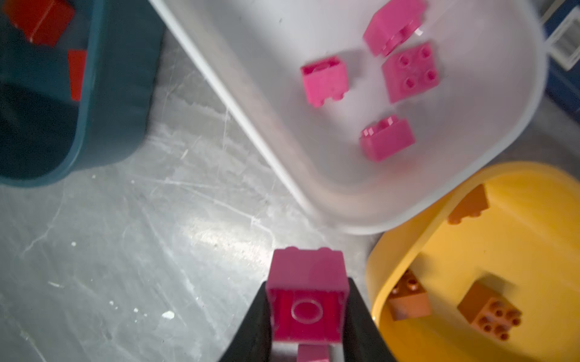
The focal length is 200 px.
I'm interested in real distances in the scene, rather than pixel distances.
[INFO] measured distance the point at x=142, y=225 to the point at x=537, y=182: 0.33m.
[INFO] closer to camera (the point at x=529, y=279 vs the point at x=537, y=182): The point at x=537, y=182.
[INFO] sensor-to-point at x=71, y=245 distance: 0.21m.
